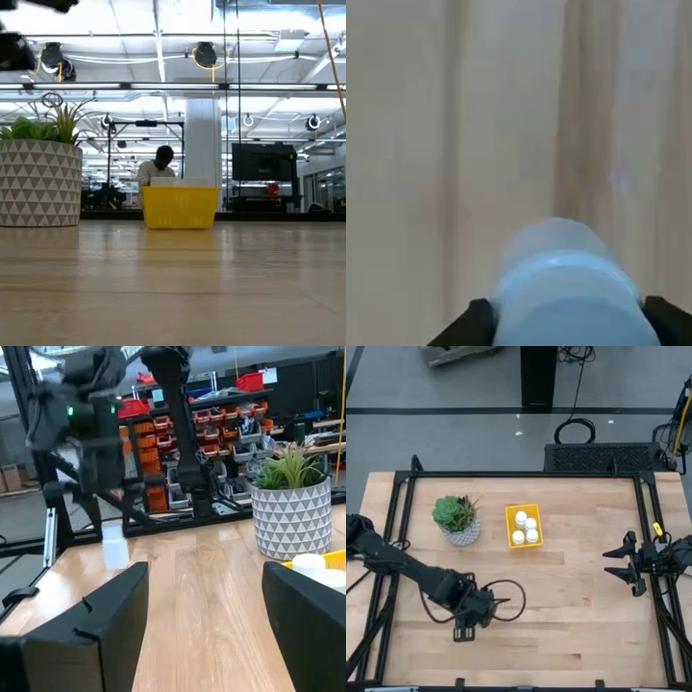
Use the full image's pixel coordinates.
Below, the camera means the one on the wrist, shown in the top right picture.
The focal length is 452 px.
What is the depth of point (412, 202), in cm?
18.7
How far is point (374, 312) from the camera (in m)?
0.197
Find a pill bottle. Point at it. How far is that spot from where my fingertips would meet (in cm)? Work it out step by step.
Where the fingertips would meet: pixel (564, 314), depth ≈ 11.0 cm
Pill bottle: pixel (573, 345), depth ≈ 8.3 cm
Ahead = object depth − fingertip depth = 8.3 − 11.0 = -2.7 cm
Right of the fingertips ≈ -0.1 cm
Down from the fingertips ≈ 0.1 cm
Straight-line distance = √(ahead² + right² + down²) = √((-2.7)² + (-0.1)² + 0.1²) = 2.7 cm
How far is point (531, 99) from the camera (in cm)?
18.2
